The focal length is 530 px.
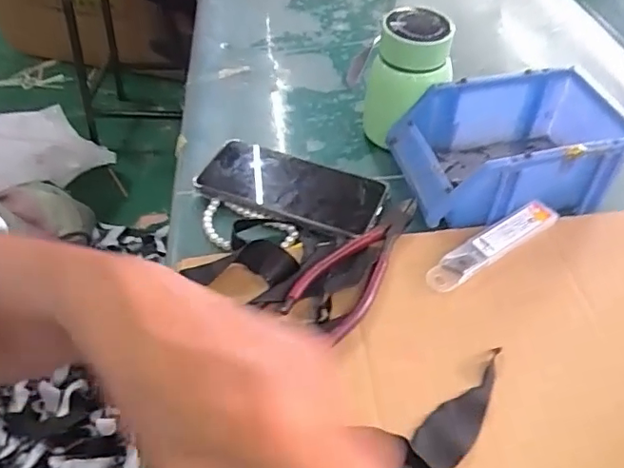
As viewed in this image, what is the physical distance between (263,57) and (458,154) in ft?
0.941

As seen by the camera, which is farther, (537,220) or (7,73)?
(7,73)

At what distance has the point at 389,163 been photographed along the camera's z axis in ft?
1.715

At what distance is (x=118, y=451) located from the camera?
103.1 cm

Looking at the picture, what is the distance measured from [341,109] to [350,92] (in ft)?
0.113

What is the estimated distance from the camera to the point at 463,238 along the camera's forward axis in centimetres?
42.8

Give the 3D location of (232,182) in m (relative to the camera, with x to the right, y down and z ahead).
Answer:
(-0.071, -0.046, 0.474)

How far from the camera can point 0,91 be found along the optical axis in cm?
222.0

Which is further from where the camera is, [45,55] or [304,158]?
[45,55]

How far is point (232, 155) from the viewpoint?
0.500 m

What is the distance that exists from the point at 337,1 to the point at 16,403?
0.963 metres

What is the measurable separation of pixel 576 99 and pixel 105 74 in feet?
6.459

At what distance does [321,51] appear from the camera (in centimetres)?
68.6

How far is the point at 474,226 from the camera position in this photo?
439 millimetres

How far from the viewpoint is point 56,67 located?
7.054 ft

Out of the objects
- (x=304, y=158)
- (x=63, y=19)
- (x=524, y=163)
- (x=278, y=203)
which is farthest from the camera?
(x=63, y=19)

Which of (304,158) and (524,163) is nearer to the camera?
(524,163)

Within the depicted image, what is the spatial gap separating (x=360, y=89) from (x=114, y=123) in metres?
1.458

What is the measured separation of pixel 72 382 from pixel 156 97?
1.379m

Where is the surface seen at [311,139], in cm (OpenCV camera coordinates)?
(0.0, -9.8, 55.3)

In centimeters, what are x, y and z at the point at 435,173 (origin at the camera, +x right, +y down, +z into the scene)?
(10.2, -5.0, 43.9)

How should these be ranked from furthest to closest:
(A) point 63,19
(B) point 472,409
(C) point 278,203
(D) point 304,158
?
(A) point 63,19
(D) point 304,158
(C) point 278,203
(B) point 472,409

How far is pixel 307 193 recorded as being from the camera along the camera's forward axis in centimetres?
47.1
